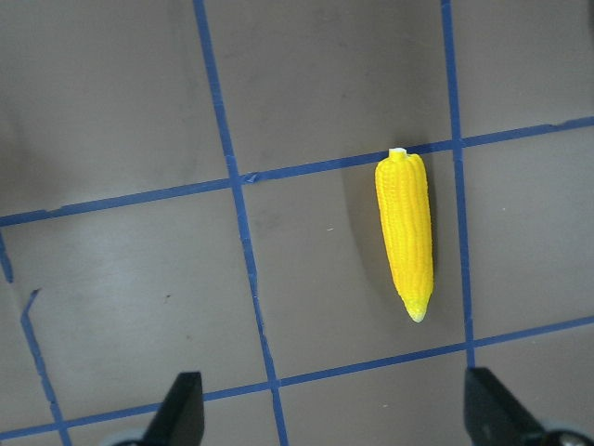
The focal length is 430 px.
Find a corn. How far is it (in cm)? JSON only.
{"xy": [401, 177], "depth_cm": 41.0}
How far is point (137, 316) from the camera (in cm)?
46.5
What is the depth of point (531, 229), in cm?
48.6
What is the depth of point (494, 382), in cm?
13.2
